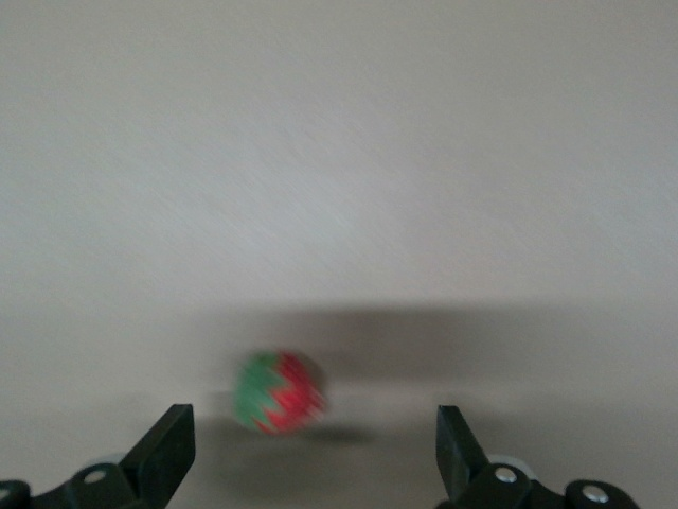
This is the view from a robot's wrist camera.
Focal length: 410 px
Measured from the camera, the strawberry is 16.0 centimetres away.
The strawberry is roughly 3.8 centimetres across.
